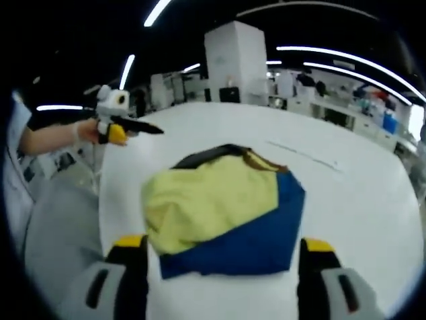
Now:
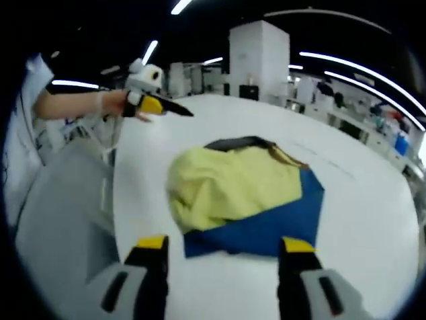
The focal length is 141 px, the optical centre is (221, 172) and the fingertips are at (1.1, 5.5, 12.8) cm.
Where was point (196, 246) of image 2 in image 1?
[170, 269]
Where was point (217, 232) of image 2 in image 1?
[187, 254]
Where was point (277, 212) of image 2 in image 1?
[251, 226]
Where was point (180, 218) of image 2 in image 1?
[153, 242]
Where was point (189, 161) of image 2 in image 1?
[153, 187]
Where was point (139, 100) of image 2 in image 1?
[106, 129]
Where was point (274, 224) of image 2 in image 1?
[248, 238]
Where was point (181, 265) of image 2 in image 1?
[158, 287]
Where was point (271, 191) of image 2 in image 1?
[244, 204]
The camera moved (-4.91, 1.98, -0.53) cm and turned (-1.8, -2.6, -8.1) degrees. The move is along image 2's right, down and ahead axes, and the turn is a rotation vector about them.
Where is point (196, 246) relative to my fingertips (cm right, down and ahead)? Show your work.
Match in image 1: (170, 269)
Lens distortion: too large to triangulate
Estimated depth ≈ 17.3 cm
Right of the camera ≈ -3.4 cm
Down from the camera ≈ 10.2 cm
Offset = (right, down, depth) − fingertips = (-3.4, 10.2, 17.3) − (1.1, 5.5, 12.8) = (-4.5, 4.7, 4.5) cm
Between the fingers? no
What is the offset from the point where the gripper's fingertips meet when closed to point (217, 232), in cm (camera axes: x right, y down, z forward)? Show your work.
Match in image 1: (187, 254)
Lens distortion: too large to triangulate
Estimated depth ≈ 17.2 cm
Right of the camera ≈ -0.5 cm
Down from the camera ≈ 7.7 cm
Offset = (right, down, depth) − fingertips = (-0.5, 7.7, 17.2) − (1.1, 5.5, 12.8) = (-1.6, 2.2, 4.4) cm
Between the fingers? no
